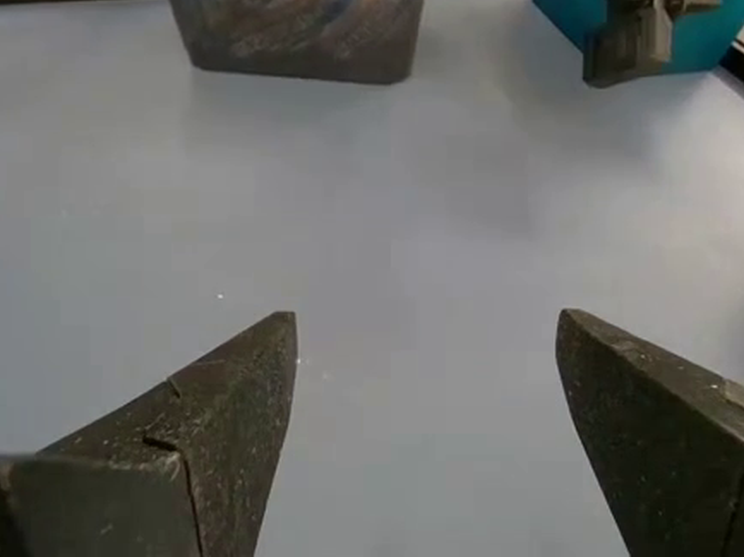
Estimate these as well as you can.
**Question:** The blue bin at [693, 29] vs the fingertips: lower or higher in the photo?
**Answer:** Higher

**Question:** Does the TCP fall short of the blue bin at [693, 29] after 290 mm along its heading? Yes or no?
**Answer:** Yes

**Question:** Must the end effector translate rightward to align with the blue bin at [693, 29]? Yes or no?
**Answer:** Yes

